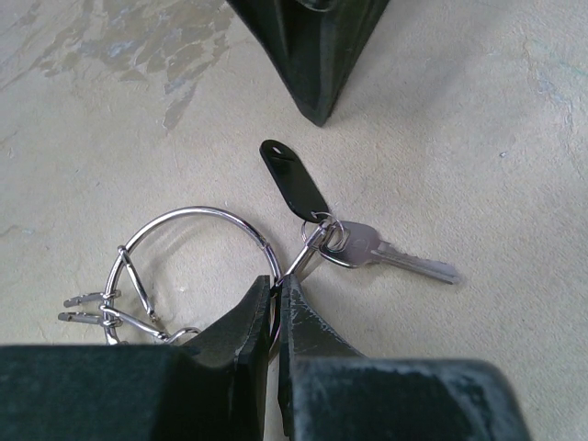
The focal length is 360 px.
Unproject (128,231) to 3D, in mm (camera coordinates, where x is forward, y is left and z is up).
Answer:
(191, 92, -5)

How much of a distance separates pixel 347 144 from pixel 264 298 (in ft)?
0.29

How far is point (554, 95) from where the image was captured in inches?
5.83

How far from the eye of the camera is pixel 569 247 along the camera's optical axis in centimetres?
12.8

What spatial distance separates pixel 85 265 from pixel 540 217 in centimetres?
21.7

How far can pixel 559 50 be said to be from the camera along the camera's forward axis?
0.15 m

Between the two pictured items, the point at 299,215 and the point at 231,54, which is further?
the point at 231,54

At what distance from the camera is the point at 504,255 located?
0.437 ft

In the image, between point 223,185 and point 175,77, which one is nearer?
point 223,185

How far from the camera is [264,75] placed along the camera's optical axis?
0.20 meters

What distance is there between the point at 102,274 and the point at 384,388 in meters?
0.19

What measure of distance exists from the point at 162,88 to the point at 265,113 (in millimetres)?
79

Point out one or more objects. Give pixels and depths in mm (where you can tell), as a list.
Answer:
- silver key [386,253]: 144 mm
- keyring [194,211]
- black tag [294,179]: 165 mm

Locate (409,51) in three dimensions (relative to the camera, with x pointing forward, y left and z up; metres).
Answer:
(0.177, -0.055, 0.086)

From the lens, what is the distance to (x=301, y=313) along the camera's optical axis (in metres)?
0.10

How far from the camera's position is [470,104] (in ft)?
0.52

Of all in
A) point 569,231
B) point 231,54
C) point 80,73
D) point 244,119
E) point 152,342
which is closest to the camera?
point 569,231

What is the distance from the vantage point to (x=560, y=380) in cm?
11.6
